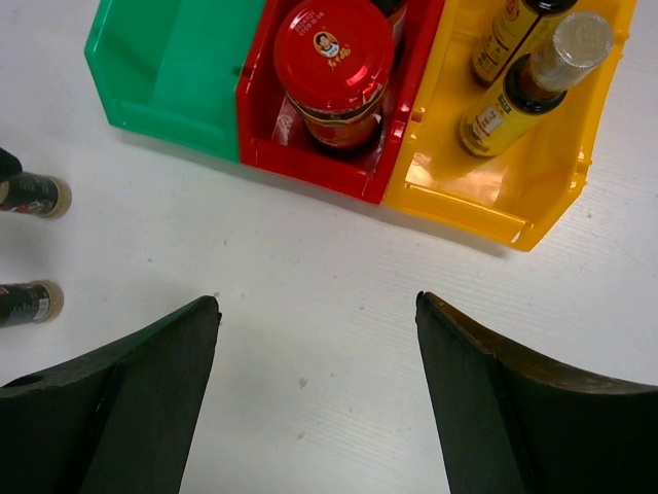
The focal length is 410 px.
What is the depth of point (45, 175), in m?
0.38
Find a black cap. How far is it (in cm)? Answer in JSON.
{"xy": [10, 165], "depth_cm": 28.4}
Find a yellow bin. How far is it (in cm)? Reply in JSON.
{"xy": [508, 200], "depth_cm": 33.6}
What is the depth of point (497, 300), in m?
0.34
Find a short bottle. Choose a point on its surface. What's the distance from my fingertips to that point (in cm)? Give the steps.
Where the fingertips would meet: pixel (316, 302), depth: about 14.9 cm
Short bottle: pixel (533, 87), depth: about 22.1 cm
Forward = object depth - fingertip depth = 22.1 - 14.9 = 7.2 cm
Right of the fingertips: about 11.6 cm
Down from the fingertips: about -10.8 cm
Total distance = sqrt(forward^2 + right^2 + down^2) = sqrt(7.2^2 + 11.6^2 + (-10.8)^2) = 17.4 cm
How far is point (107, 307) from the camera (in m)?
0.37
